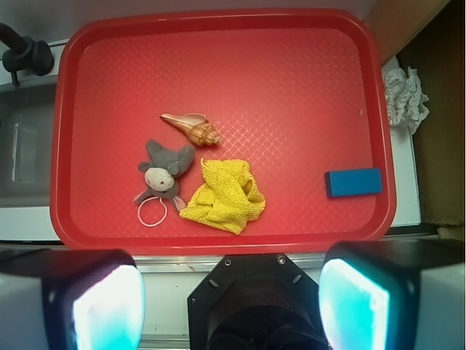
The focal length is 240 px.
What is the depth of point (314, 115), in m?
0.282
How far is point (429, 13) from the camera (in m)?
0.202
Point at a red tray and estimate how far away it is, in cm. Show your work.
Location: (219, 22)
Endpoints: (53, 134), (388, 129)
Size in pixels = sqrt((388 - 53)^2 + (134 - 129)^2) = 335 px
Real size ≈ 39.9 cm
Distance = focal length * real size / size in pixels = 240 * 39.9 / 335 = 28.6 cm
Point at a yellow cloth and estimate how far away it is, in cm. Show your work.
Location: (222, 192)
Endpoints: (216, 228), (237, 159)
Size in pixels = sqrt((237 - 216)^2 + (228 - 159)^2) = 72 px
Real size ≈ 8.0 cm
Distance = focal length * real size / size in pixels = 240 * 8.0 / 72 = 26.7 cm
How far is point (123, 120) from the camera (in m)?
0.295
